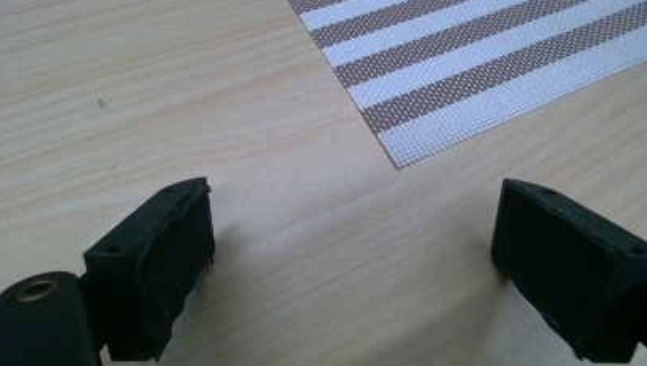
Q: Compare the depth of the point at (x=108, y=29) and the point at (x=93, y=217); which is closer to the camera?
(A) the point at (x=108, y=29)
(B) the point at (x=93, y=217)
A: B
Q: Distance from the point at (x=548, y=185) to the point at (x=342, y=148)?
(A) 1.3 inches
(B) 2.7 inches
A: B
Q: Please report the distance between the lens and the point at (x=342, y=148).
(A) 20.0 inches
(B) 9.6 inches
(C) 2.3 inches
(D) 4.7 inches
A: D
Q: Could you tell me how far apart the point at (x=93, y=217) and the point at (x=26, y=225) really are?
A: 0.8 inches.
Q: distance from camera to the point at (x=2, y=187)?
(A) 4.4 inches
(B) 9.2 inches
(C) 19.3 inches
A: A
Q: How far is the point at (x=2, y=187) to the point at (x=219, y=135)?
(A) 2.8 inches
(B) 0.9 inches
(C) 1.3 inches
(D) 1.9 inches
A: A
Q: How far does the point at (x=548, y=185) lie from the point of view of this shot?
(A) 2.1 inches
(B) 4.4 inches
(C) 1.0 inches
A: B
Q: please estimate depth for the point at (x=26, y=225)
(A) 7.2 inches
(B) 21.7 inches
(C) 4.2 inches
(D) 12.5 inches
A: C
